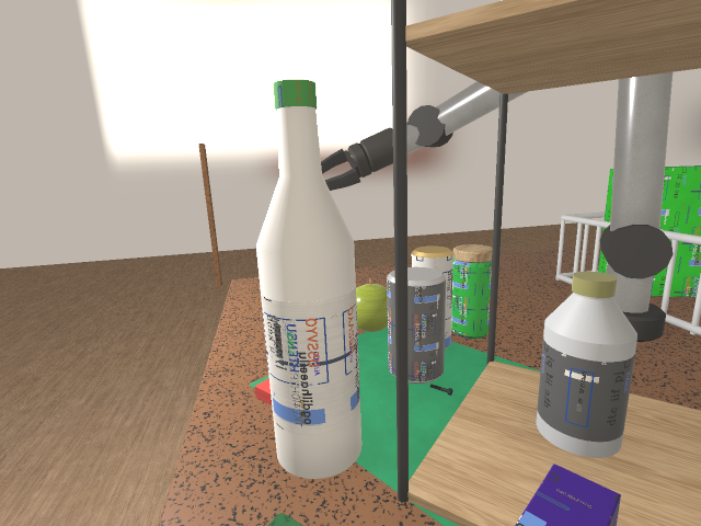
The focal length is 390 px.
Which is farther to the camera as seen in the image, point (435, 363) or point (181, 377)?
point (181, 377)

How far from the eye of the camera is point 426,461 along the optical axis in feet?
1.032

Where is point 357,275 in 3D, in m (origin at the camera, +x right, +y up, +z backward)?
(0.016, -0.029, -0.892)

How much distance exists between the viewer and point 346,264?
28.7 centimetres

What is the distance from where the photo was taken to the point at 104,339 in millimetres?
2234

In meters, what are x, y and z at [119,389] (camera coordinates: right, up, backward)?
(-1.009, -0.554, -1.697)

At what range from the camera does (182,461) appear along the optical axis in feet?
1.104

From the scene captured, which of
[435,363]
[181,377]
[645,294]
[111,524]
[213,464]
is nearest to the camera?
[213,464]

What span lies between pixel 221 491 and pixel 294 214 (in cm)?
22.4

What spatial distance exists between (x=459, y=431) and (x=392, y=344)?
0.122 m

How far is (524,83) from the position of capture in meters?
0.347

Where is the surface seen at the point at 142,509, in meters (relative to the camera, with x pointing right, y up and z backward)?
(-0.580, -0.687, -1.084)

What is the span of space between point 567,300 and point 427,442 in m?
0.172

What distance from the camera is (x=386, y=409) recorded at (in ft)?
1.303

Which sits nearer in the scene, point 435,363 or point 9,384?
point 435,363

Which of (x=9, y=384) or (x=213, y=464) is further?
(x=9, y=384)

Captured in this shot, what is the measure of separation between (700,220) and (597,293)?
1.732ft

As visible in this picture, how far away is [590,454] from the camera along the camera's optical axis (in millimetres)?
311

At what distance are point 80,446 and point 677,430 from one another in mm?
1659

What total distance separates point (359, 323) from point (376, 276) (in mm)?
325

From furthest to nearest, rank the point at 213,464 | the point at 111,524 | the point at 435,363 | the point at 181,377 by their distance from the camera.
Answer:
the point at 181,377
the point at 111,524
the point at 435,363
the point at 213,464

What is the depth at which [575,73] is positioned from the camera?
315 mm

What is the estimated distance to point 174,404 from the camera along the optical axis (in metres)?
1.567
